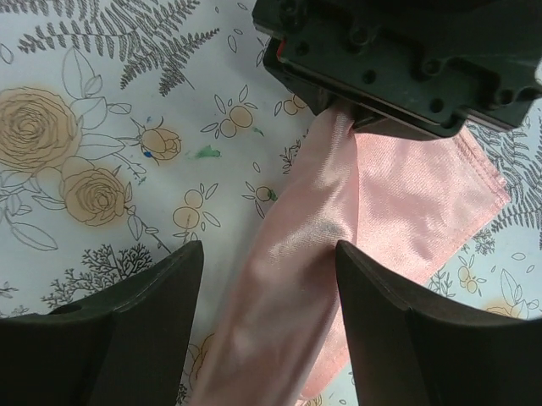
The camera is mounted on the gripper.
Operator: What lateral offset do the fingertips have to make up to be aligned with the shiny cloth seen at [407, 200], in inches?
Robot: right: 3.3 in
